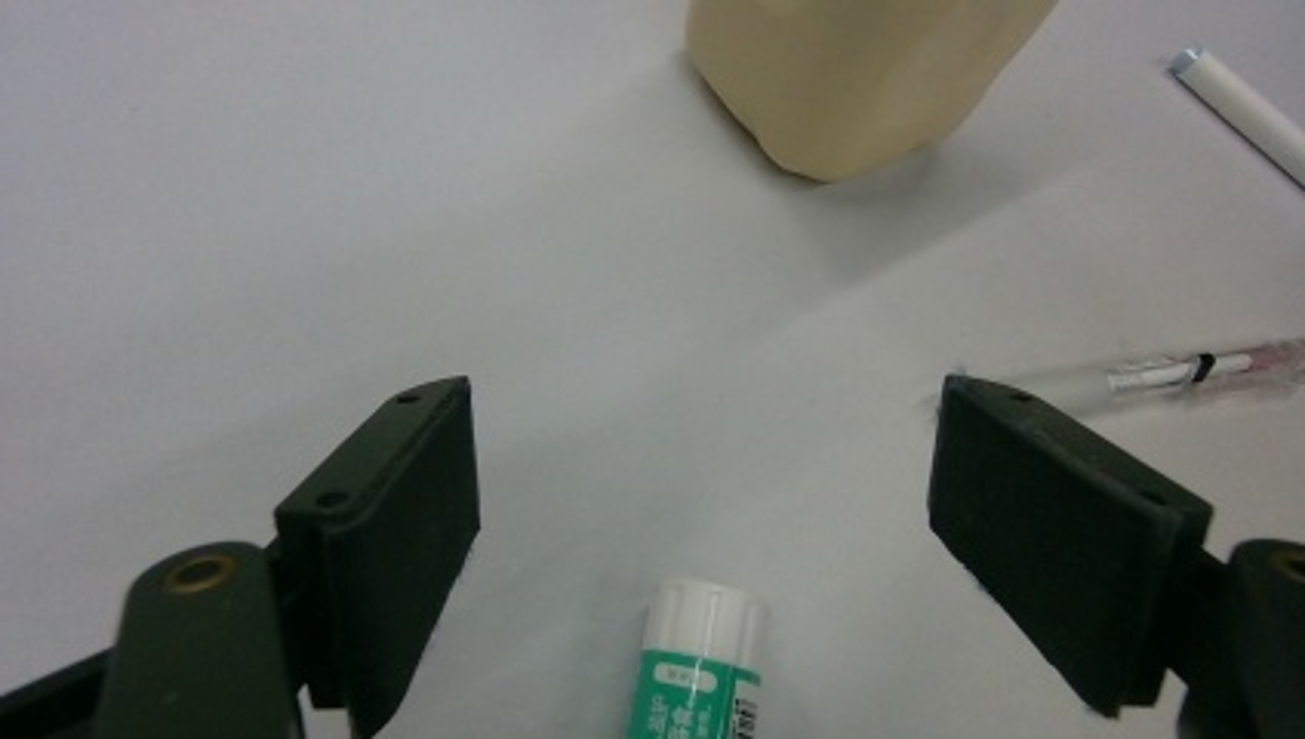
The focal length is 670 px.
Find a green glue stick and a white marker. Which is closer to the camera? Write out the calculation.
Green glue stick: pixel (700, 678), depth ≈ 12.5 cm
White marker: pixel (1211, 81), depth ≈ 27.8 cm
Comparison: 12.5 < 27.8
Closer to the camera: green glue stick
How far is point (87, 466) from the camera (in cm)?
14.5
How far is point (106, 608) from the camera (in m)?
0.134
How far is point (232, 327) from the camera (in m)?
0.166
